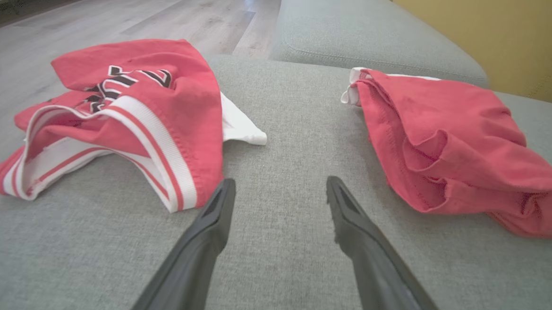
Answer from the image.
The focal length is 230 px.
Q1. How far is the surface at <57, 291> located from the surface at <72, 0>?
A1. 2.762 meters

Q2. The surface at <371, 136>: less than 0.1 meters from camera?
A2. no

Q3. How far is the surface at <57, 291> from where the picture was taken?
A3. 0.121 meters

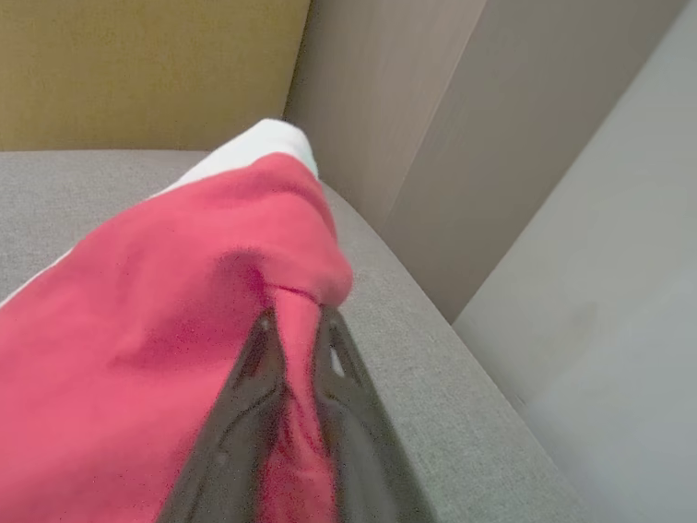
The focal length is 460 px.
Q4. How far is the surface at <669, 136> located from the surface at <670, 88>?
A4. 0.044 meters

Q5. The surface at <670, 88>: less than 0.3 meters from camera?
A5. no

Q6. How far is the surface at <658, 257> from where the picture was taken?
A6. 0.470 meters

